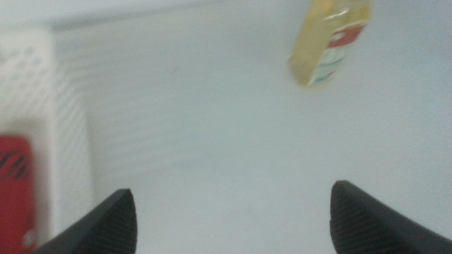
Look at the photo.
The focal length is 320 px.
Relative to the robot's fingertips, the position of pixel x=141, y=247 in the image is lower.
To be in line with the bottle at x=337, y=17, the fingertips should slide 0.119 metres to the right.
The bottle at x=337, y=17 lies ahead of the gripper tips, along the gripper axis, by 0.268 metres.
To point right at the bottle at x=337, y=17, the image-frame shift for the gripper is up.
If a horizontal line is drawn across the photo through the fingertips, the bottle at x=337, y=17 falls above it.
